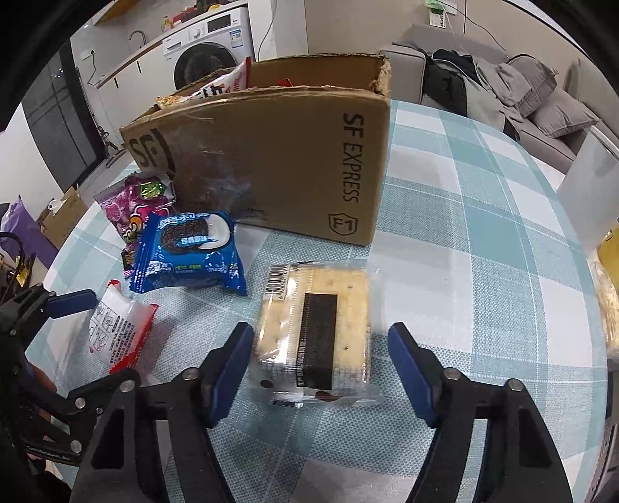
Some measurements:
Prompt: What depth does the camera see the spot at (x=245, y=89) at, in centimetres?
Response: 9.4 centimetres from the camera.

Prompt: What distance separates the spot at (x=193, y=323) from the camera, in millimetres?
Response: 152 millimetres or so.

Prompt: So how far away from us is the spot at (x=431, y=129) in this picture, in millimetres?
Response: About 306 millimetres from the camera.

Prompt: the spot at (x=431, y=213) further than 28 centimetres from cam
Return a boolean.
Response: false

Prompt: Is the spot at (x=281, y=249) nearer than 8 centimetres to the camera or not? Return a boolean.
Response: false

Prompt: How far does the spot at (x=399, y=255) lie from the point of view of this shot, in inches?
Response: I'd say 6.8 inches.

